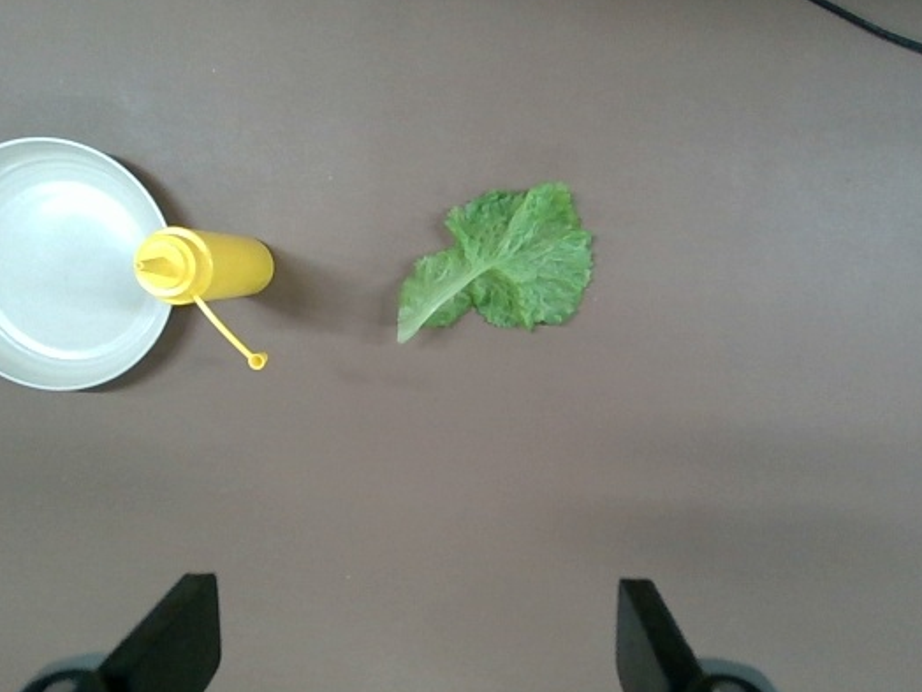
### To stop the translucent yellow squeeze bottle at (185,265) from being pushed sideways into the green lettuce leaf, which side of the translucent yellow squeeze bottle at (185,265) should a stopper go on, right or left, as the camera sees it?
right

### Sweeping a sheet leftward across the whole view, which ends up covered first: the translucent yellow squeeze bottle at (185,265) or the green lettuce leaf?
the green lettuce leaf

